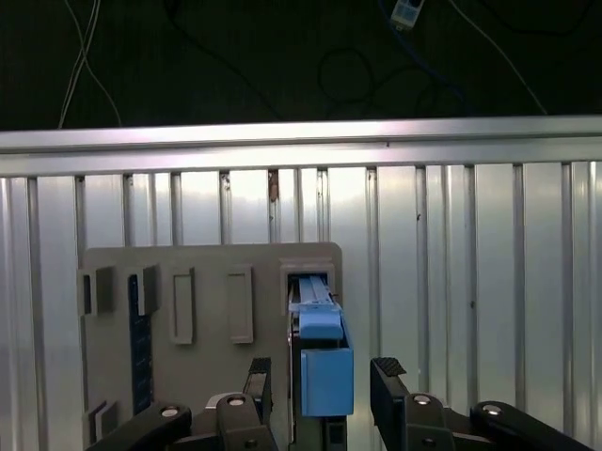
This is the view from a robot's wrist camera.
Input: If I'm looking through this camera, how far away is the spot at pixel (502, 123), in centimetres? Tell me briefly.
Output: From where the picture was taken, the spot at pixel (502, 123) is about 30.0 cm away.
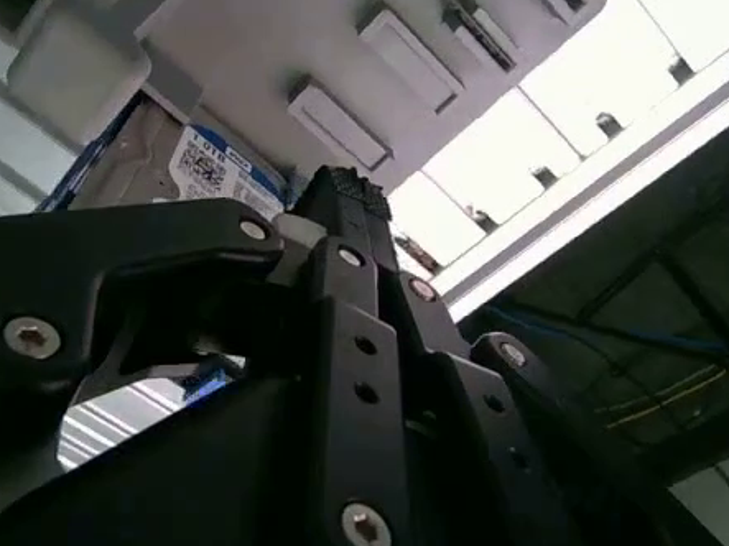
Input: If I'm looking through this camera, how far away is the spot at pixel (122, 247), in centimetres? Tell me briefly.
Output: From where the picture was taken, the spot at pixel (122, 247) is about 8.8 cm away.
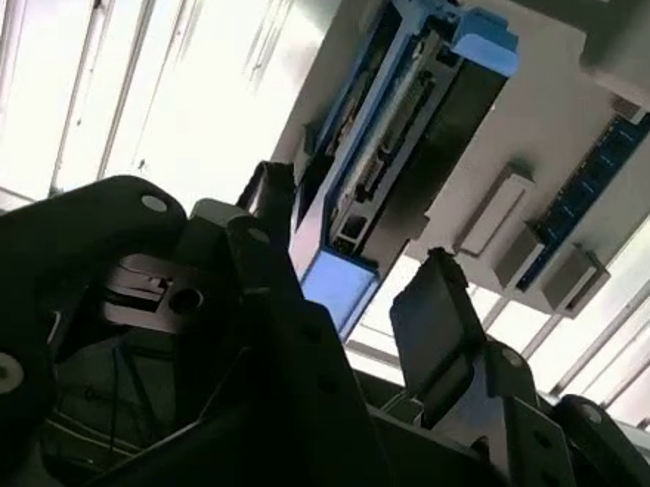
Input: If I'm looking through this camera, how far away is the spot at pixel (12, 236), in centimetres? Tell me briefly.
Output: From where the picture was taken, the spot at pixel (12, 236) is about 8.0 cm away.
